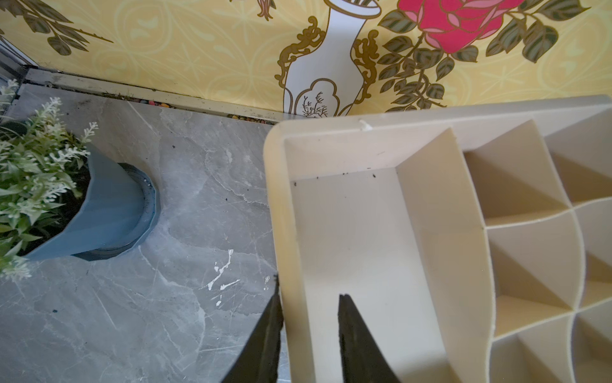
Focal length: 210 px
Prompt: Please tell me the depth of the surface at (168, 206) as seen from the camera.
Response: It's 337 millimeters away.

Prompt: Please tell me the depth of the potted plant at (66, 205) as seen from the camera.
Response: It's 202 millimeters away.

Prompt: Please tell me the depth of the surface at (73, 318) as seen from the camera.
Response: It's 285 millimeters away.

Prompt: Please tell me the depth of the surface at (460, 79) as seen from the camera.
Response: It's 316 millimeters away.

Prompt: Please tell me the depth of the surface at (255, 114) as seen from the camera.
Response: It's 406 millimeters away.

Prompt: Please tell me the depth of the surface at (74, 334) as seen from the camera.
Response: It's 282 millimeters away.

